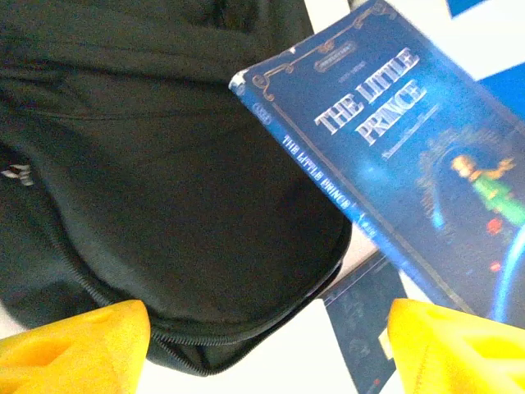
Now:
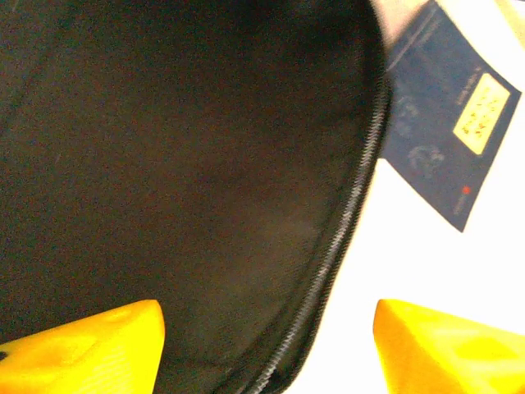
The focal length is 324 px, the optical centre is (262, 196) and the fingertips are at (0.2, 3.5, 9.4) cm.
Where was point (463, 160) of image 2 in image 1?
[380, 360]
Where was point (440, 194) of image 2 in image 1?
[360, 377]
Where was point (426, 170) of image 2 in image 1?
[357, 357]
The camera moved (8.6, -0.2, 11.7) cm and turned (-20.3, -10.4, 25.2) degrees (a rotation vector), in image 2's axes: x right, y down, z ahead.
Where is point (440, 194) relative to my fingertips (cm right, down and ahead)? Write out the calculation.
Same point in image 1: (360, 377)
Lens distortion: small, but there's too little parallax to triangulate reliably
Estimated depth: about 25.0 cm
Right of the camera = (x - centre x) * depth / focal length = (440 - 262) * 25.0 / 324 = 13.7 cm
Down from the camera = (y - centre y) * depth / focal length = (194 - 196) * 25.0 / 324 = -0.2 cm
From the fingertips = (right, down, depth) - fingertips = (13.7, -0.2, 25.0) - (0.2, 3.5, 9.4) = (13.5, -3.7, 15.6) cm
Between the fingers? no
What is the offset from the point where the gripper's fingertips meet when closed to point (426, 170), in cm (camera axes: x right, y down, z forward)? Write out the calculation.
Same point in image 1: (357, 357)
Lens distortion: small
With the camera's turn undone = (357, 357) rotated by (20.3, 10.4, -25.2) degrees = (450, 175)
Shift in x = 450 - 426 = 24 px
Pixels from centre = 450 - 262 = 188 px
Depth = (focal length * move right - pixels from centre * move ahead) / shift = (324 * 8.6 - 188 * 11.7) / 24 = (2786.4 - 2199.6) / 24 = 586.8 / 24 = 24.4 cm
Right of the camera = (x - centre x) * depth / focal length = (426 - 262) * 24.4 / 324 = 12.4 cm
Down from the camera = (y - centre y) * depth / focal length = (170 - 196) * 24.4 / 324 = -2.0 cm
From the fingertips = (right, down, depth) - fingertips = (12.4, -2.0, 24.4) - (0.2, 3.5, 9.4) = (12.2, -5.5, 15.0) cm
Between the fingers? no
